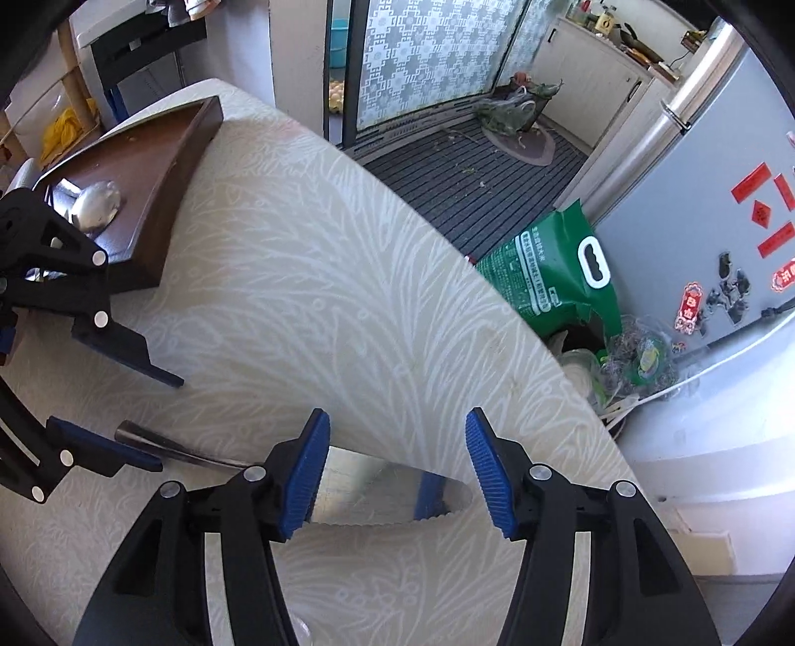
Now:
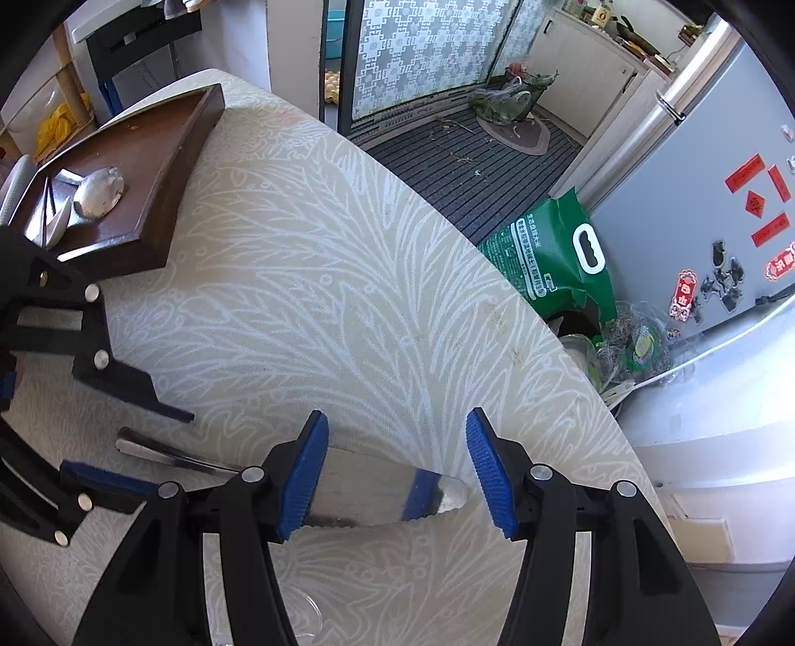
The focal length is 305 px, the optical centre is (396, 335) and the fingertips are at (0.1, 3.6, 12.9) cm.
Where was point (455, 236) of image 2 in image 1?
[454, 258]
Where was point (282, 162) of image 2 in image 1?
[278, 179]
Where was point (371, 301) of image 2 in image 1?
[365, 328]
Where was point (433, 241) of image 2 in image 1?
[431, 263]
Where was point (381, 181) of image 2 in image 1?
[378, 199]
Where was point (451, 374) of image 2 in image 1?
[447, 405]
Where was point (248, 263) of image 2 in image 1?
[240, 286]
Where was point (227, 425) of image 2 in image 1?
[218, 450]
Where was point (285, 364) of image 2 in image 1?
[275, 392]
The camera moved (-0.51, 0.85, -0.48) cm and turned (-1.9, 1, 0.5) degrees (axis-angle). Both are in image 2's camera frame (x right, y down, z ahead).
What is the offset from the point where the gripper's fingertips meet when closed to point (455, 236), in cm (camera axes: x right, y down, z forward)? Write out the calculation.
Same point in image 1: (454, 258)
Lens distortion: too large to triangulate
Estimated depth: about 16.8 cm
Right of the camera: about 3.4 cm
Down from the camera: about -5.7 cm
From the fingertips = (right, down, depth) - fingertips = (3.4, -5.7, 16.8) - (0.1, 3.6, 12.9) = (3.3, -9.3, 3.9) cm
Between the fingers? no
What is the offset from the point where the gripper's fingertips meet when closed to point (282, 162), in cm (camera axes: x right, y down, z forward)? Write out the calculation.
Same point in image 1: (278, 179)
Lens distortion: too large to triangulate
Estimated depth: about 17.0 cm
Right of the camera: about -7.6 cm
Down from the camera: about -11.6 cm
From the fingertips = (right, down, depth) - fingertips = (-7.6, -11.6, 17.0) - (0.1, 3.6, 12.9) = (-7.7, -15.2, 4.1) cm
Between the fingers? no
